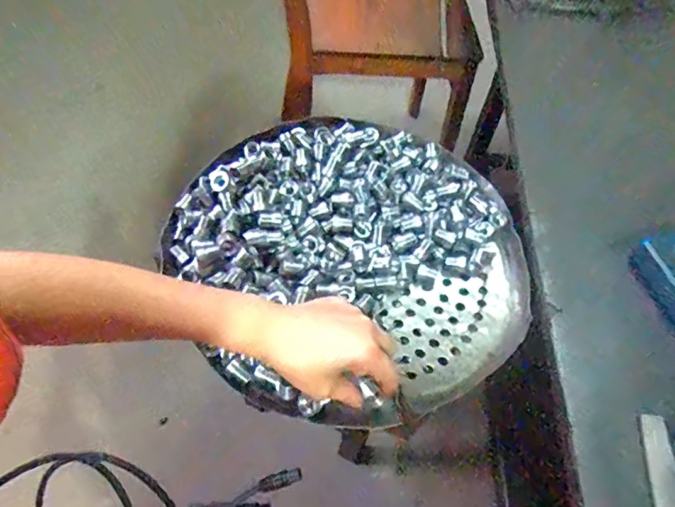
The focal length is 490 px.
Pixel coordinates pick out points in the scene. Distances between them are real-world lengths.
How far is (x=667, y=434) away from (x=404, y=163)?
1.247ft

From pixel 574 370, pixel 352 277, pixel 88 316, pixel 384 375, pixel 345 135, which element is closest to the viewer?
pixel 88 316

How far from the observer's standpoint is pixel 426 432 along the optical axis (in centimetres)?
43.0

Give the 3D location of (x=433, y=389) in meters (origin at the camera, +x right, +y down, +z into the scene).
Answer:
(0.089, 0.126, 0.452)

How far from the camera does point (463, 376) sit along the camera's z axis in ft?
1.54

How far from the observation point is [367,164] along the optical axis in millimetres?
593

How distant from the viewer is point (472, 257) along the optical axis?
551 mm

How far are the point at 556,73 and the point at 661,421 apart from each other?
391mm

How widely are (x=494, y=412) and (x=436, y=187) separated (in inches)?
10.69

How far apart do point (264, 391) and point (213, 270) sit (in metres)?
0.13

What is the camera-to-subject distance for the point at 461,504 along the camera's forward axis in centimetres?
41.0

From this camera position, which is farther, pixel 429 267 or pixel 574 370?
pixel 429 267

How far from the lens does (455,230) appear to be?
55.6 cm

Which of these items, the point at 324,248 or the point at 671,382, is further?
the point at 324,248

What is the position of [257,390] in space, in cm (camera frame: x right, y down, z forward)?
(-7.2, 12.4, 44.0)

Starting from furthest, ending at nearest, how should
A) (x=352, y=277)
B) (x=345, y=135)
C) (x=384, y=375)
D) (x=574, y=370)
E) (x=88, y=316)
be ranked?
(x=345, y=135)
(x=352, y=277)
(x=574, y=370)
(x=384, y=375)
(x=88, y=316)

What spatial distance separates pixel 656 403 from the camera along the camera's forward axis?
16.50 inches

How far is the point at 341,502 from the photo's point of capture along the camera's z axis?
411 millimetres

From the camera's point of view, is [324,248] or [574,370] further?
[324,248]

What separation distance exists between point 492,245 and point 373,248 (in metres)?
0.14

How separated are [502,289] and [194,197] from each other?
365mm

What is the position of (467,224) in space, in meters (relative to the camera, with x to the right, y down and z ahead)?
(0.148, -0.034, 0.557)

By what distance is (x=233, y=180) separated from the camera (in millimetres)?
546
